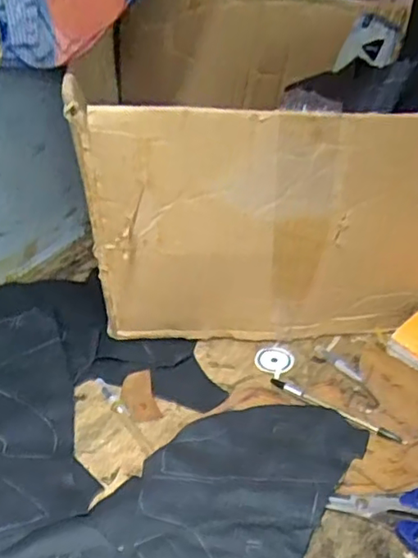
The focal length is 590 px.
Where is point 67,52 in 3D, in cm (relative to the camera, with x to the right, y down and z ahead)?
(-10.6, -16.1, 51.2)

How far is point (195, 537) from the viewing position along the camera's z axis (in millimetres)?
426

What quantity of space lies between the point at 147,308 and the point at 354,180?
0.23 metres

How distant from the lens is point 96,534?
428mm

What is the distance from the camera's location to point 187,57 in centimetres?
80.7

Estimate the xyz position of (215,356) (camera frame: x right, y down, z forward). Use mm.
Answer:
(8, 85, 616)

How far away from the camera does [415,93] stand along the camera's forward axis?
2.003 ft

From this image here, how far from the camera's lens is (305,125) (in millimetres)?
488

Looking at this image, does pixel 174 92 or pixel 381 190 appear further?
pixel 174 92

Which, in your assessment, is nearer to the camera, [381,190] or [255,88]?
[381,190]

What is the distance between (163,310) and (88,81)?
30.5 centimetres

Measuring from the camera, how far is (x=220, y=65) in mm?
819

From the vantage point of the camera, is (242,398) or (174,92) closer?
(242,398)

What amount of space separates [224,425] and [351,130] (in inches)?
10.22

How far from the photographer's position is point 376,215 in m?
0.54

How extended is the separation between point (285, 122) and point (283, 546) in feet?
1.05

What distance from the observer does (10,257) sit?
2.429ft

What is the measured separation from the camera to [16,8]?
466mm

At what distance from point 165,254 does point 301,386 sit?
180mm

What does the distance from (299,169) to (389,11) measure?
36.8cm

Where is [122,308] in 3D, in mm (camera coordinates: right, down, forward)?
(-85, 36, 599)
